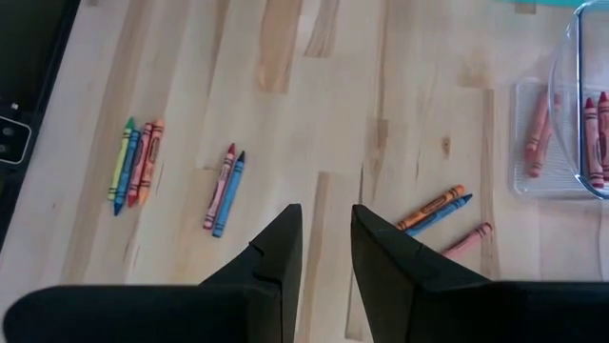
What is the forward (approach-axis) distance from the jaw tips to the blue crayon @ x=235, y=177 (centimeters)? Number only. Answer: 19.9
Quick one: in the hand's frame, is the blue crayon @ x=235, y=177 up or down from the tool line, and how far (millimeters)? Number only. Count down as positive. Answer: 64
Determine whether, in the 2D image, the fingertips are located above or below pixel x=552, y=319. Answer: above
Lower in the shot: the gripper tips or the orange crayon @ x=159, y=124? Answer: the gripper tips
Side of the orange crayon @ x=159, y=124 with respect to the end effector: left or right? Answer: left
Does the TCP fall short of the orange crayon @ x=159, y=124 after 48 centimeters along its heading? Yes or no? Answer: no
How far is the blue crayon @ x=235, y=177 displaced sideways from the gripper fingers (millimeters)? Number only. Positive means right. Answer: -79
